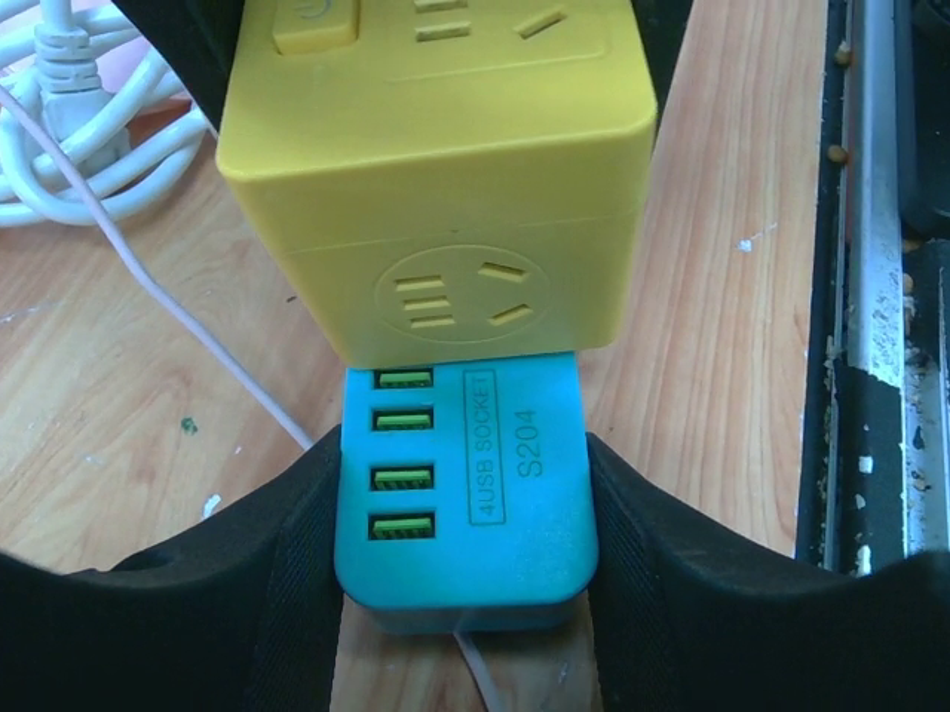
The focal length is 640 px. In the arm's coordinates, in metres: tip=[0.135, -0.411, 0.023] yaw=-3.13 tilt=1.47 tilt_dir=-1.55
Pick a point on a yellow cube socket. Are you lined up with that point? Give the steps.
Yellow cube socket: pixel (437, 141)
Going straight down, the gripper lands at: (474, 442)
Error right in the picture ≈ 0.004 m
Error up in the picture ≈ 0.003 m
Picture right, in the arm's axes = (cos(yaw), sin(yaw)) = (cos(-3.13), sin(-3.13)) = (-1.000, -0.012)
Picture up, in the arm's axes = (-sin(yaw), cos(yaw)) = (0.012, -1.000)
Move = error right * picture right + error up * picture up = 0.004 * (-1.000, -0.012) + 0.003 * (0.012, -1.000) = (-0.004, -0.003) m
Target = tip + move = (0.135, -0.411) + (-0.004, -0.003) = (0.131, -0.414) m
Length of the move = sqrt((-0.004)^2 + (-0.003)^2) = 0.005 m
Lined up (within 0.02 m)? 0.005 < 0.02, so yes
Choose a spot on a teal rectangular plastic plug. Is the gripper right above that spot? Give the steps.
Teal rectangular plastic plug: pixel (463, 525)
Going straight down, the gripper lands at: (474, 442)
Error right in the picture ≈ 0.002 m
Error up in the picture ≈ -0.027 m
Picture right, in the arm's axes = (cos(yaw), sin(yaw)) = (cos(-3.13), sin(-3.13)) = (-1.000, -0.012)
Picture up, in the arm's axes = (-sin(yaw), cos(yaw)) = (0.012, -1.000)
Move = error right * picture right + error up * picture up = 0.002 * (-1.000, -0.012) + (-0.027) * (0.012, -1.000) = (-0.002, 0.027) m
Target = tip + move = (0.135, -0.411) + (-0.002, 0.027) = (0.133, -0.384) m
Length of the move = sqrt((-0.002)^2 + 0.027^2) = 0.027 m
Lined up (within 0.02 m)? 0.027 >= 0.02, so no
